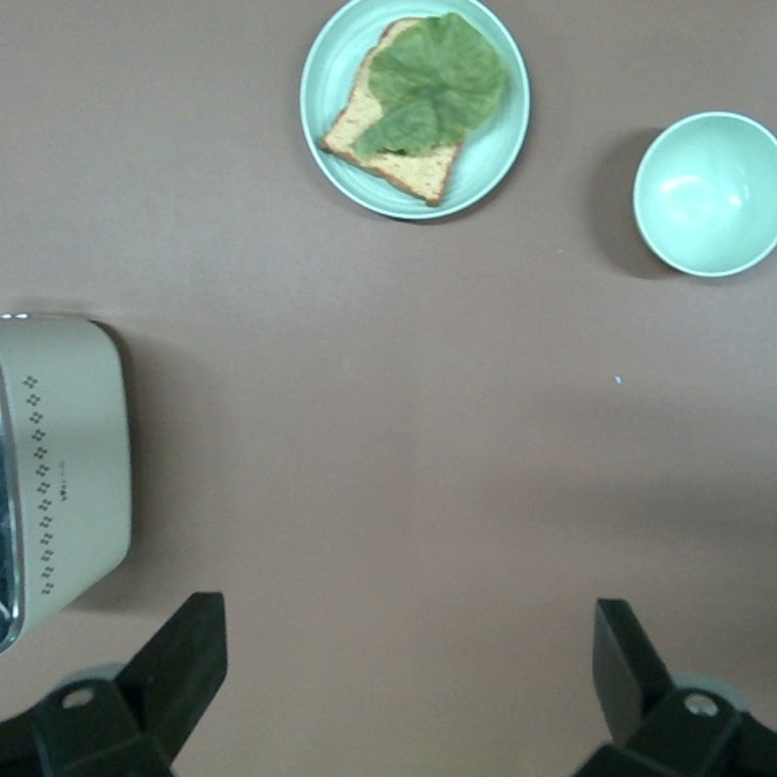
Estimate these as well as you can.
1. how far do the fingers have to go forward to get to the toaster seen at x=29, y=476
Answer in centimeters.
28.6 centimeters
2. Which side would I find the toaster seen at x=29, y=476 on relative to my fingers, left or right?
left
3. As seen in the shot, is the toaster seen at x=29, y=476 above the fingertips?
yes
